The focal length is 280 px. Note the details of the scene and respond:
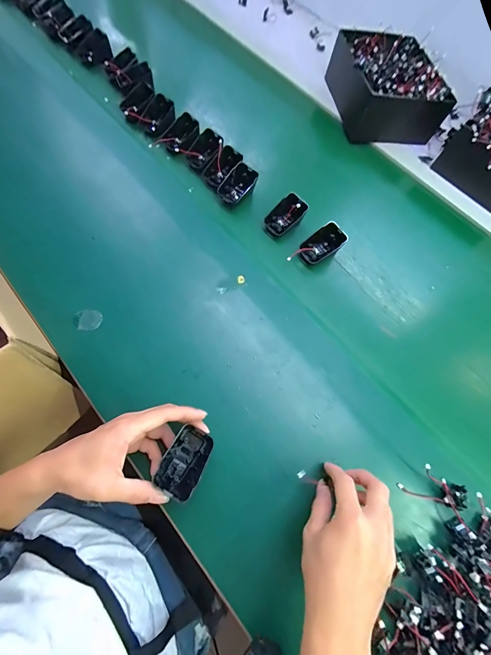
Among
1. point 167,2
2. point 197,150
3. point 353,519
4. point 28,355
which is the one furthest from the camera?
point 167,2

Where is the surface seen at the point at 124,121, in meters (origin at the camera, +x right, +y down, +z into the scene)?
(-0.235, -0.400, 0.547)

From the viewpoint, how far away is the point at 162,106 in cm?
50.9

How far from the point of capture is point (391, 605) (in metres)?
0.29

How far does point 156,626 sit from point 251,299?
42.7 cm

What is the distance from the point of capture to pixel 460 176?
1.695ft

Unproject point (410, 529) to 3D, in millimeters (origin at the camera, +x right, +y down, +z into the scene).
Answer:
(191, 235, 327)

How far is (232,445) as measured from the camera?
1.170 feet

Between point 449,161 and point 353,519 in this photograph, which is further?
point 449,161

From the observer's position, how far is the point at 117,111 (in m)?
0.54

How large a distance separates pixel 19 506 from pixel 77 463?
0.08 metres

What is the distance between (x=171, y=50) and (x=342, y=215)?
810mm

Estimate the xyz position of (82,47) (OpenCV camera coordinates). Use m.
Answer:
(-0.339, -0.582, 0.584)

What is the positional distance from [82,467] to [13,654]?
164mm

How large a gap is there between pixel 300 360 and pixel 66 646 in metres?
0.38

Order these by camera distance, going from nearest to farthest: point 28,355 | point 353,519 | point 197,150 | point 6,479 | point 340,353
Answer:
1. point 353,519
2. point 6,479
3. point 28,355
4. point 340,353
5. point 197,150

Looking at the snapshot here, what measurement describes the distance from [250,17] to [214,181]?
22.66 inches

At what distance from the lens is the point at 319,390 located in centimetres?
37.2

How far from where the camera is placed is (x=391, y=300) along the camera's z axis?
442mm

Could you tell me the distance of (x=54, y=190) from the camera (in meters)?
0.49

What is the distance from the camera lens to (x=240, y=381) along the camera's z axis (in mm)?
371

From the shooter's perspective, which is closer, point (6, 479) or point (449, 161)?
point (6, 479)

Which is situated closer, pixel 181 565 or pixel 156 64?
pixel 181 565
